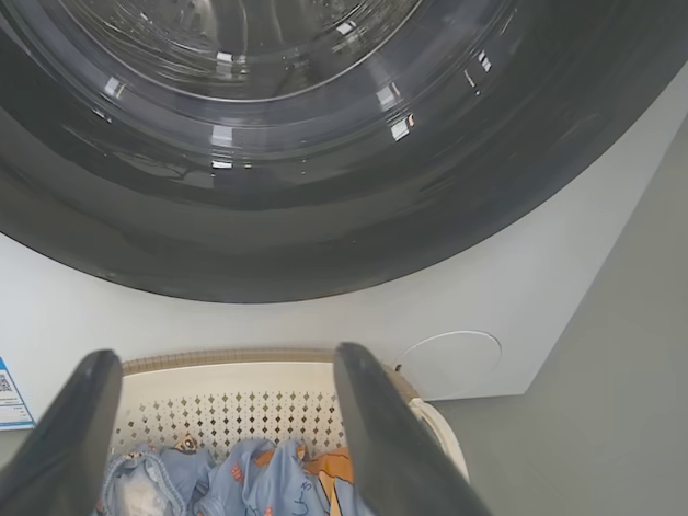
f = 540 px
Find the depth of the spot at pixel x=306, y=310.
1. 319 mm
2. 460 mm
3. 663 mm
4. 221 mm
2
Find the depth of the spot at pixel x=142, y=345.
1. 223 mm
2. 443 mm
2
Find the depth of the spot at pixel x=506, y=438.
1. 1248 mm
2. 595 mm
2
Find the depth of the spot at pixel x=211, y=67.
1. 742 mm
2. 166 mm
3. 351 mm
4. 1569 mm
3
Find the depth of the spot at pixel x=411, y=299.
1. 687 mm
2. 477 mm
2
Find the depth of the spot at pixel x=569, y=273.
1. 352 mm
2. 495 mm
2
